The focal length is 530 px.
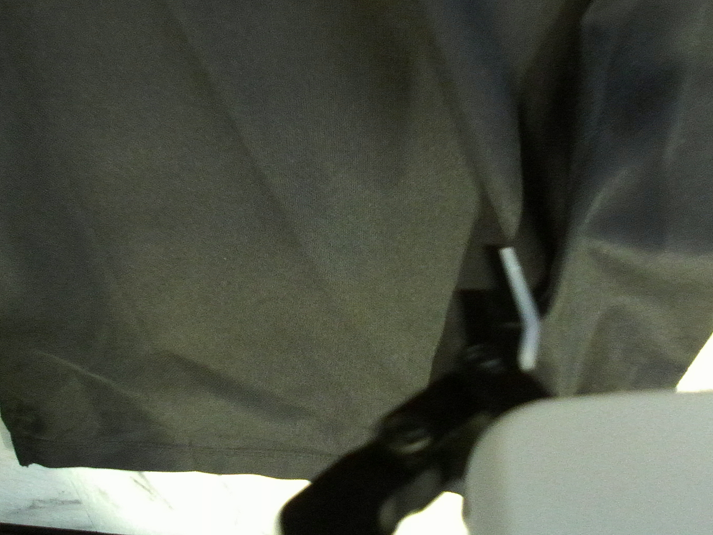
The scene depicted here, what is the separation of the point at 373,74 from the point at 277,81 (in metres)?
0.03

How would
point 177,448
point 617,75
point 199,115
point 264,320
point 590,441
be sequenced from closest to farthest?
point 590,441
point 617,75
point 199,115
point 264,320
point 177,448

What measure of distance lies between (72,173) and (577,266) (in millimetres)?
195

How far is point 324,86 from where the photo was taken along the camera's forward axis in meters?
0.18

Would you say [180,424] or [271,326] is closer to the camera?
[271,326]

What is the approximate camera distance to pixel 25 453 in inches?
12.56

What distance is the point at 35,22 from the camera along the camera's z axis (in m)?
0.18

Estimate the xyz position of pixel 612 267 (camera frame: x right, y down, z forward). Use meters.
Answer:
(0.099, 0.000, 0.200)

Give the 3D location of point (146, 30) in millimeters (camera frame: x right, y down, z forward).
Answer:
(-66, -74, 176)

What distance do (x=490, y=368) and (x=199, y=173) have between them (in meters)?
0.14

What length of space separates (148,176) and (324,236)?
68 millimetres

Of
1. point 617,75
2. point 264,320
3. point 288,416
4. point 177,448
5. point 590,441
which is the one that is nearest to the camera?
point 590,441

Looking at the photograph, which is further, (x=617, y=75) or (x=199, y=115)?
(x=199, y=115)

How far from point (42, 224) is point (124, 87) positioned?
0.247 feet

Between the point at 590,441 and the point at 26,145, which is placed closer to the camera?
the point at 590,441

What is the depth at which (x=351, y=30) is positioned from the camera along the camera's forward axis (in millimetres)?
167

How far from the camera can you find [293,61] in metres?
0.17

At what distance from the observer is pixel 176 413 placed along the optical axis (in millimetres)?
291

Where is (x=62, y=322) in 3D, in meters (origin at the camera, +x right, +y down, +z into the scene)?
(-0.135, 0.026, 0.258)

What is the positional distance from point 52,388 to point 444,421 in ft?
0.84

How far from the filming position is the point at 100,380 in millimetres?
281

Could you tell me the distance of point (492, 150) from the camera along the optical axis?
178 millimetres

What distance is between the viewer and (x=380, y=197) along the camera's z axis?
0.20 meters
